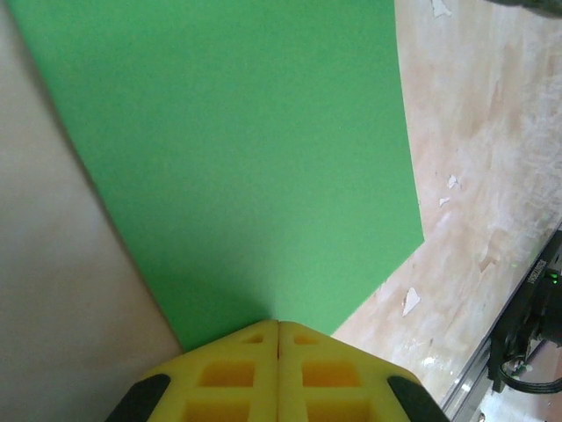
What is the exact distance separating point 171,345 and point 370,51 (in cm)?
9.3

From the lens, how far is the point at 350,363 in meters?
0.070

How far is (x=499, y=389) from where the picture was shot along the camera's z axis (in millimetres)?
305

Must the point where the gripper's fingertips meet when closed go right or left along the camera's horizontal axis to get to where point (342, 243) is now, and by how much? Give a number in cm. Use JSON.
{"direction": "right", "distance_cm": 2.0}

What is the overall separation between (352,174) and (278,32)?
0.151 feet

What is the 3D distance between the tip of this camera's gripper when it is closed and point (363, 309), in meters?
0.045

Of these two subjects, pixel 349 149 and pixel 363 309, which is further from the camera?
pixel 363 309

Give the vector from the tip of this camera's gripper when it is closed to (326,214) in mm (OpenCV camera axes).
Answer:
(14, -34, 6)

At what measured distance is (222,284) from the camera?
7.9cm

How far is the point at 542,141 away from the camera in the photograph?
0.255 metres

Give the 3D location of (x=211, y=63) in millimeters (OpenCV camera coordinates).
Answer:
(-12, -29, 66)

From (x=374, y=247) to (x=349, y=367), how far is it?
0.058m

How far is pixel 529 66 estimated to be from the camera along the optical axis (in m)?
0.199

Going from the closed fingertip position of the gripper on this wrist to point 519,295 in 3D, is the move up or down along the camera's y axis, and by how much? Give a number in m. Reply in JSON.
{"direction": "down", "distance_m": 0.037}

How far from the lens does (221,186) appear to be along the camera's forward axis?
7.3cm

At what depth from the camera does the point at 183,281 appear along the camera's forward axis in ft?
0.235

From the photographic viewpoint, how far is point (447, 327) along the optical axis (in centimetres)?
19.2

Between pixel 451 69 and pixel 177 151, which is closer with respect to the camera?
pixel 177 151

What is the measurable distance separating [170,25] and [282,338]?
2.68 inches

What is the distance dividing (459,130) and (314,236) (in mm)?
99

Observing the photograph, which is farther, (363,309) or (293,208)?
(363,309)

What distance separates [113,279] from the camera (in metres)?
0.063

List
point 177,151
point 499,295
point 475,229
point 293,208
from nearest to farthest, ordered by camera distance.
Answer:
point 177,151 → point 293,208 → point 475,229 → point 499,295

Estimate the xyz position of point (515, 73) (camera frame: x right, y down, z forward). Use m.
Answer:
(0.131, -0.077, 0.186)

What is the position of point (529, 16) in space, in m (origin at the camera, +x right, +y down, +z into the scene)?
(0.136, -0.105, 0.183)

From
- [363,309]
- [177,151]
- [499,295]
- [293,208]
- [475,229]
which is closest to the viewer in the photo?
[177,151]
